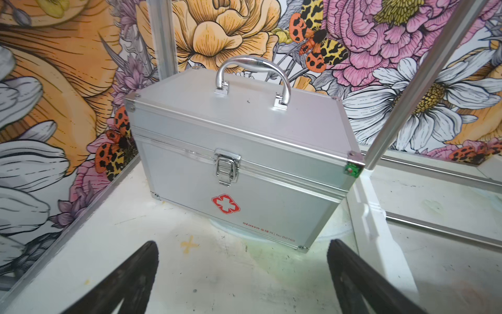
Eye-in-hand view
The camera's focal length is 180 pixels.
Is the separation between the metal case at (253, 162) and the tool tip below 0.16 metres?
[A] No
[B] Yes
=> B
